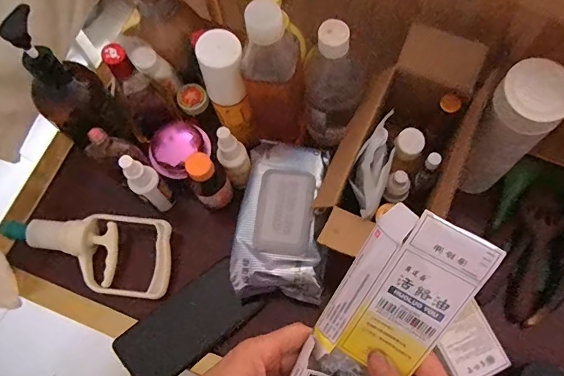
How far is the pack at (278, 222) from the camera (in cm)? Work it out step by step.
Opposite edges: (287, 144), (270, 292)
True size ≈ 17.6 cm
Size in the image = √((287 − 270)² + (292 − 144)²) = 149 px
Focal length ≈ 420 px
Distance = focal length × true size / size in the image = 420 × 17.6 / 149 = 49.6 cm
